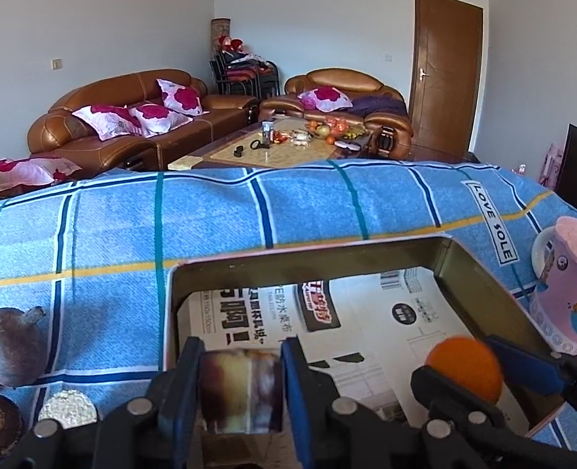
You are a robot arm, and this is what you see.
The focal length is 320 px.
[request] farther from camera: the spot at (69, 251) than the dark purple fruit seen at (11, 346)?
a: Yes
b: No
[reply] a
[request] farther from camera: the metal tray seen at (168, 327) than the spot at (375, 373)?
a: Yes
b: No
[reply] b
[request] farther from camera: the small silvery disc seen at (67, 408) than the spot at (447, 141)?
a: Yes
b: No
[reply] b
[request] farther from camera: the spot at (452, 95) than the spot at (149, 331)?
a: No
b: Yes
[reply] b
[request] farther from camera: the blue checked cloth seen at (96, 245) than the spot at (494, 340)?
a: Yes
b: No
[reply] a
[request] What's the depth to the spot at (145, 401)?
a: 6.9 cm
b: 11.7 cm
[reply] a
[request] What is the direct line distance between the small silvery disc seen at (67, 408) and the dark purple fruit seen at (11, 346)?
a: 5.5 cm
b: 11.5 cm
[reply] a
